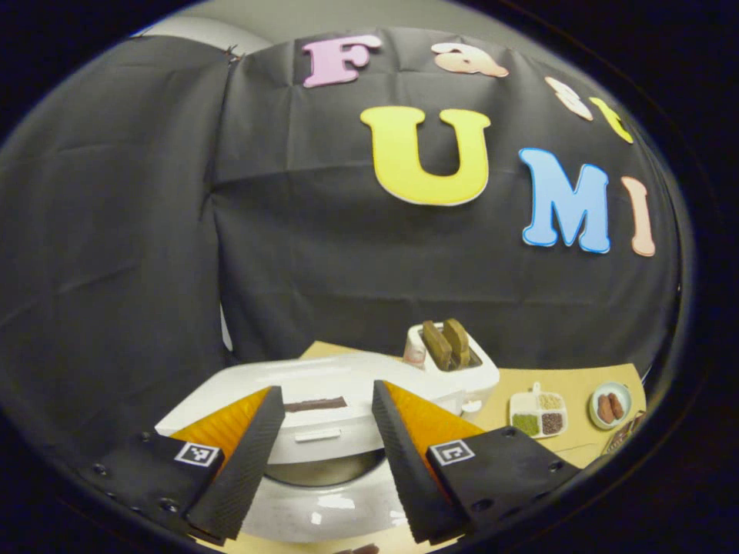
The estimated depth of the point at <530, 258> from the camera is 0.572 meters.
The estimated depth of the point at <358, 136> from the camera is 0.575 meters.
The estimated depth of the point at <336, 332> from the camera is 0.726 meters.
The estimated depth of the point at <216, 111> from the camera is 0.588 meters.
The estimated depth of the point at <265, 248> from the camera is 0.696 meters.
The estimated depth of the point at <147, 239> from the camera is 0.463 meters.
